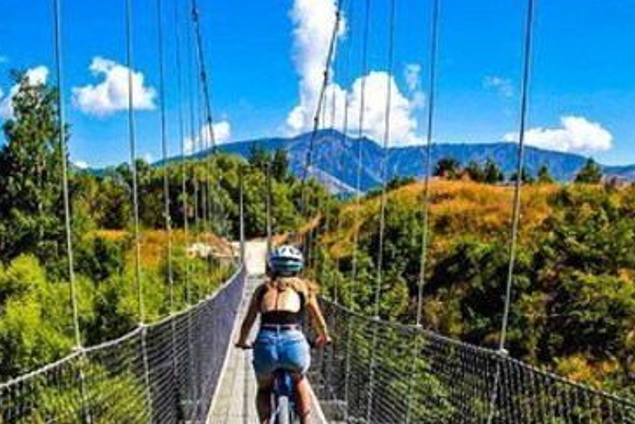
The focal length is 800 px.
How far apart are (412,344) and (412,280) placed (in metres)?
20.2

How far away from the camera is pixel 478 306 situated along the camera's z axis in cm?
2030

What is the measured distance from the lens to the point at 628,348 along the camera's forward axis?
16.9 metres

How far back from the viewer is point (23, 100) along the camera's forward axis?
106ft

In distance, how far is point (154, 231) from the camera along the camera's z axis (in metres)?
38.5

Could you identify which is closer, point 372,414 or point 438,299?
point 372,414

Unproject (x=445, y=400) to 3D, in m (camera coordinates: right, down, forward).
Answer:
(0.55, 0.82, 3.39)

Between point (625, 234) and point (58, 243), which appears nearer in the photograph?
point (625, 234)

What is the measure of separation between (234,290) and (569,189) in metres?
13.6

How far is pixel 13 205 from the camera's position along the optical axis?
1239 inches

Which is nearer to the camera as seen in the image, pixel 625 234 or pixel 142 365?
pixel 142 365

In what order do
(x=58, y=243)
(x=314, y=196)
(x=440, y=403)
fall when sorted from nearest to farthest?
(x=440, y=403), (x=58, y=243), (x=314, y=196)

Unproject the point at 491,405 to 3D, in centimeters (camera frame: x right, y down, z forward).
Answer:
(59, 66, 265)

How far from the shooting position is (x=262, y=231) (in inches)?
2046

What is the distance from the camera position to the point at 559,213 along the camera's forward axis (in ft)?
72.8

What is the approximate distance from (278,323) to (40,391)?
1.56 metres

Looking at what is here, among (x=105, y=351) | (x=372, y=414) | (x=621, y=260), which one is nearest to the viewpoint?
(x=105, y=351)

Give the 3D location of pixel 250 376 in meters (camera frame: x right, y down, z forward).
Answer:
(-0.70, 1.72, 8.19)

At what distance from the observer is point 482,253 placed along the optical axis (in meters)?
21.7

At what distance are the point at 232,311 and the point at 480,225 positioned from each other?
15986 millimetres

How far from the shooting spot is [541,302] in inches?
715

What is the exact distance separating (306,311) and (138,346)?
2.74 ft

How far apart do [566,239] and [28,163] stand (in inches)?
835
